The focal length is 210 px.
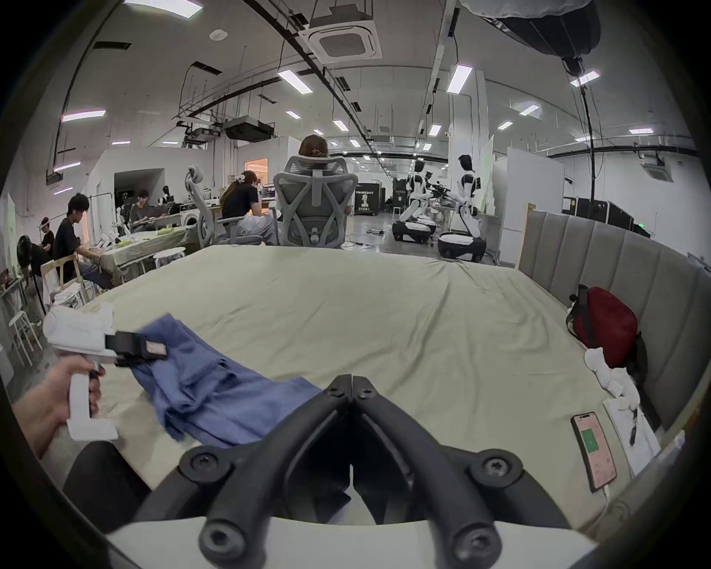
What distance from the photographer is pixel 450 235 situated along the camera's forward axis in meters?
2.800

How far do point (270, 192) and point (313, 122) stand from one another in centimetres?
617.8

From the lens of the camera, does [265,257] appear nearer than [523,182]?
Yes

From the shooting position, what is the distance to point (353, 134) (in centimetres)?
662.4

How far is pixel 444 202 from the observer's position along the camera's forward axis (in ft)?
11.150

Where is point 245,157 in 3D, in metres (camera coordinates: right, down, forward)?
(-4.065, -4.699, 6.160)

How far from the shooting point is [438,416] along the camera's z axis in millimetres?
259

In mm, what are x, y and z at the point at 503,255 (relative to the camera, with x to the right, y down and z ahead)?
(2169, -438, 2599)

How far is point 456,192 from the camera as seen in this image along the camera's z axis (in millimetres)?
2552

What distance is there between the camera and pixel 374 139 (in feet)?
22.213

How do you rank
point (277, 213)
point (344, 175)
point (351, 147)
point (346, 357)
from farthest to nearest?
point (351, 147)
point (277, 213)
point (344, 175)
point (346, 357)

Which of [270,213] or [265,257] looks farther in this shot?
[270,213]

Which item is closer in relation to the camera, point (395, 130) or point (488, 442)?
point (488, 442)

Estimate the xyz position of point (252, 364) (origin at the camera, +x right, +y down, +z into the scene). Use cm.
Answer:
(-19.0, 14.7, 34.2)

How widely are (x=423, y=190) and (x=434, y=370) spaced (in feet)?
11.927

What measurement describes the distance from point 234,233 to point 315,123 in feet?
23.104

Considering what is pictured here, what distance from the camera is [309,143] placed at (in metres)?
1.070

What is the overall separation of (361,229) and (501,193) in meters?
3.089

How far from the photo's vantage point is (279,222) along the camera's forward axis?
155.6 centimetres

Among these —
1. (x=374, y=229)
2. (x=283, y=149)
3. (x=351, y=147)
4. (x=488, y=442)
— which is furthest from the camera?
(x=351, y=147)

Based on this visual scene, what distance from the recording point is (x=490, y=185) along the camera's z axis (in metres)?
2.915

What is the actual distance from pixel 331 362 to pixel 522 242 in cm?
115.9

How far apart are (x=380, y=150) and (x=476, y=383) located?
28.226ft
